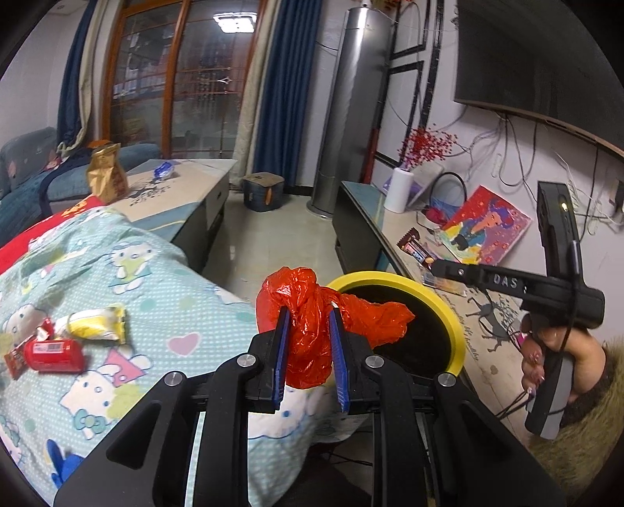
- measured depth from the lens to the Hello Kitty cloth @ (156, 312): 0.24 m
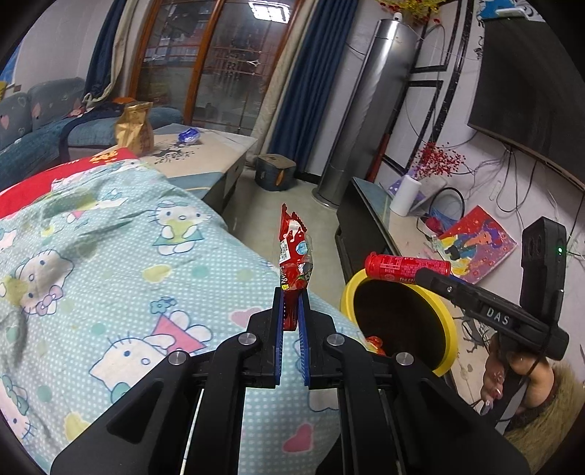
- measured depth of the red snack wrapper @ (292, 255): 0.12 m
